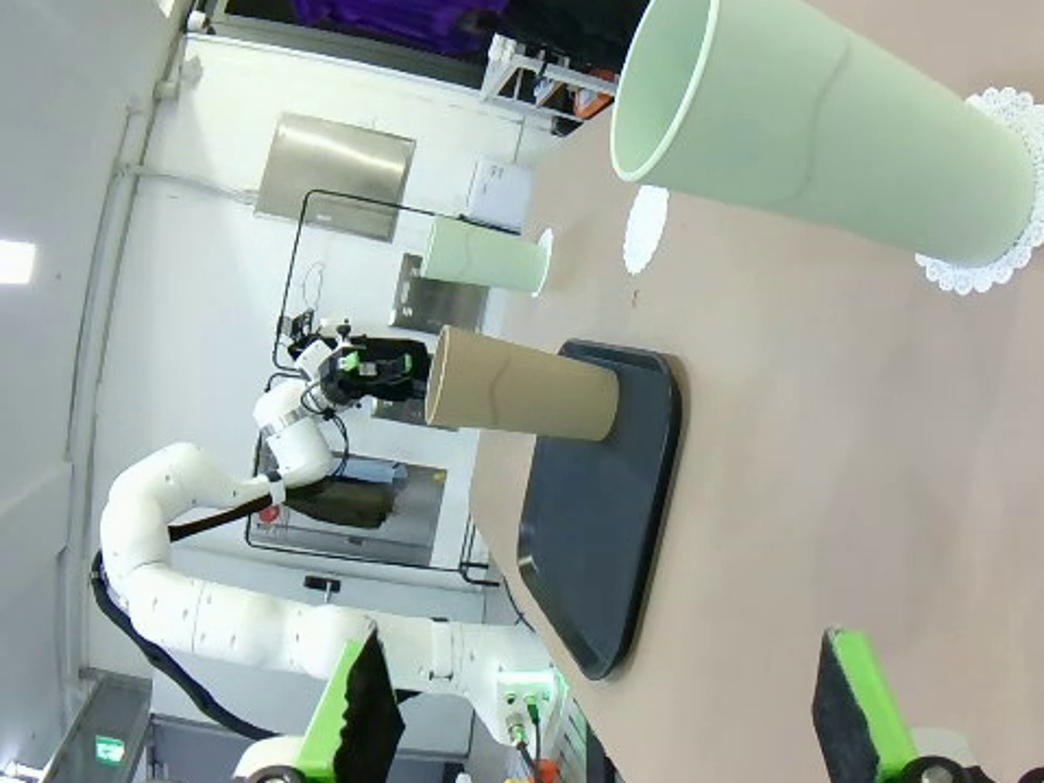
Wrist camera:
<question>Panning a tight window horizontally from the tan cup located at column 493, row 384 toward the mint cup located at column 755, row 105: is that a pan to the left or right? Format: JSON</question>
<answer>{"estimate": "right"}</answer>
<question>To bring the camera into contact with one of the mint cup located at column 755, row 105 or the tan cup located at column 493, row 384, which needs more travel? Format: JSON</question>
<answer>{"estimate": "the tan cup"}</answer>
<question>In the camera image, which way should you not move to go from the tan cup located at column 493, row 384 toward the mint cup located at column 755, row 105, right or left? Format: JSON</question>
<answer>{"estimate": "left"}</answer>
